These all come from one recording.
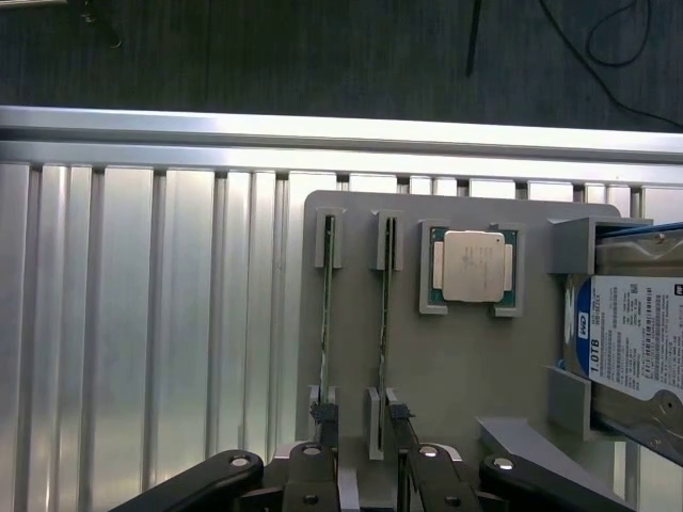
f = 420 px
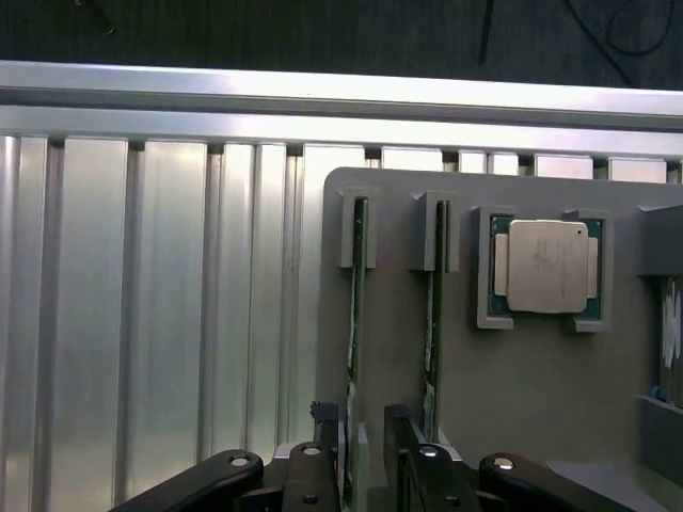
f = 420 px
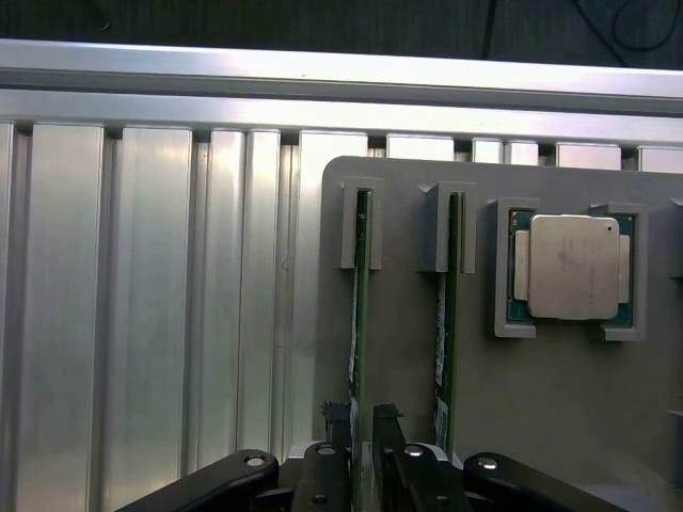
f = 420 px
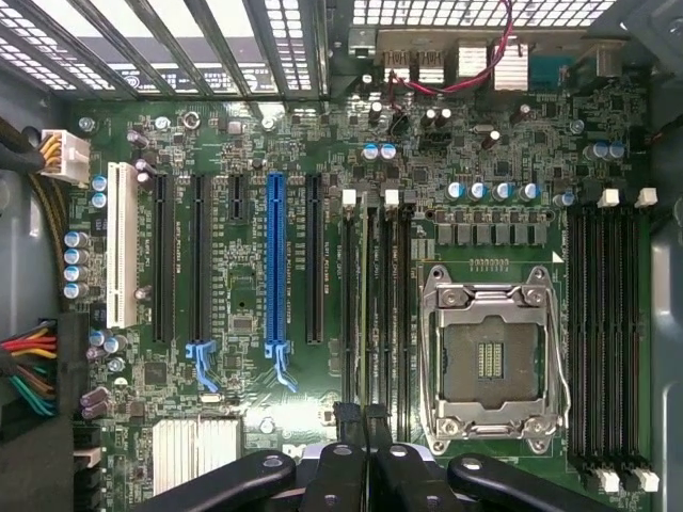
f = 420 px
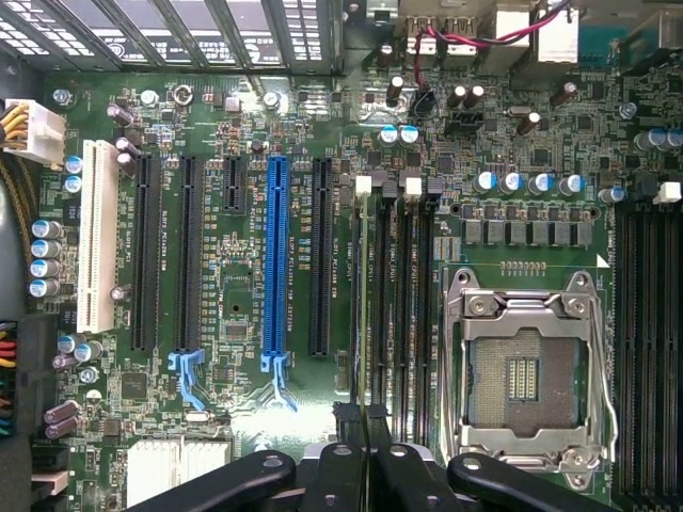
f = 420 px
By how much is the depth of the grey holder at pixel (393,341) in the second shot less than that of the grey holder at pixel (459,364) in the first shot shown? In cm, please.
6 cm

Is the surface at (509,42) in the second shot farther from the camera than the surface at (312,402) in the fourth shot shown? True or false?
true

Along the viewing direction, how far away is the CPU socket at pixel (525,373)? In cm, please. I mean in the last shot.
20 cm

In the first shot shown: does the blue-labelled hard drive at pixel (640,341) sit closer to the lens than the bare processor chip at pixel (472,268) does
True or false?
true

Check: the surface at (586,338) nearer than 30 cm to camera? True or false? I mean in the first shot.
true

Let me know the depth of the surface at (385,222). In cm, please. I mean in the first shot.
25 cm

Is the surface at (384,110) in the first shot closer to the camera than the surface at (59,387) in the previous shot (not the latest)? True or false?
false

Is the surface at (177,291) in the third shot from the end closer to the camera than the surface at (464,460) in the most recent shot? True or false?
false

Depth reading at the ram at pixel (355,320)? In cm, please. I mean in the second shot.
19 cm

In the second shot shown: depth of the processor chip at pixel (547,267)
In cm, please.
19 cm

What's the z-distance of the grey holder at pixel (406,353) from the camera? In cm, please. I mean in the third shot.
18 cm

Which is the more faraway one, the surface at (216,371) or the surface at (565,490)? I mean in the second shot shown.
the surface at (216,371)

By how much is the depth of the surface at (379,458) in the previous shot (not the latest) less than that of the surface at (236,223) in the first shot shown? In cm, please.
18 cm

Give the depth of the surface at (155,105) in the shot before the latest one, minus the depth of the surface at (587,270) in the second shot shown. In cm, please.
4 cm

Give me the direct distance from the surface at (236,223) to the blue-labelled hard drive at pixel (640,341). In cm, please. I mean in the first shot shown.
24 cm

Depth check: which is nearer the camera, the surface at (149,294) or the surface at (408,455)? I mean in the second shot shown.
the surface at (408,455)

